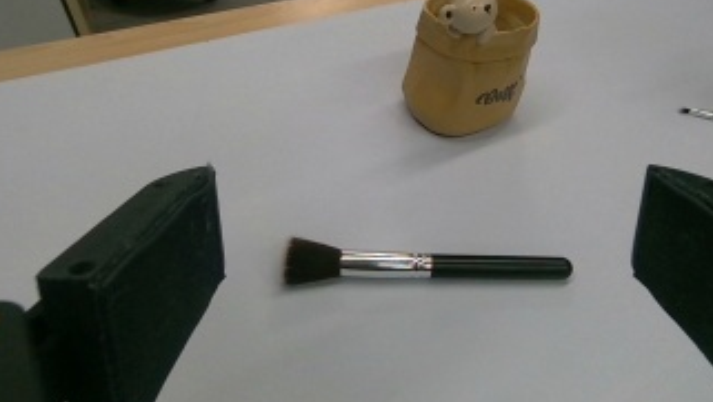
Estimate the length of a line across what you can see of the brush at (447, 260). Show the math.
True span ≈ 14.3 cm
Edge pixels: (287, 260), (567, 260)
Span in the image = 567 - 287 = 280 px
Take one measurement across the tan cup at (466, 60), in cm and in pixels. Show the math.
True span ≈ 7.5 cm
Edge pixels: (414, 48), (524, 75)
Span in the image = √((524 - 414)² + (75 - 48)²) = 113 px
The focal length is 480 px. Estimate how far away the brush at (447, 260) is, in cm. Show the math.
Depth = focal length · true span / span in the image = 480 · 14.3 / 280 = 24.5 cm
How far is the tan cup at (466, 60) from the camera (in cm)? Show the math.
Depth = focal length · true span / span in the image = 480 · 7.5 / 113 = 31.9 cm
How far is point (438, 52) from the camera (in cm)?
30.0
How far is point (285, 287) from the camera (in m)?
0.240
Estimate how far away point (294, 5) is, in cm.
52.1
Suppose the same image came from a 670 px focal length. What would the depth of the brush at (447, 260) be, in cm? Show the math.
Depth = focal length · true span / span in the image = 670 · 14.3 / 280 = 34.2 cm
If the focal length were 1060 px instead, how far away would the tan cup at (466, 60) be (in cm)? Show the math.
Depth = focal length · true span / span in the image = 1060 · 7.5 / 113 = 70.4 cm
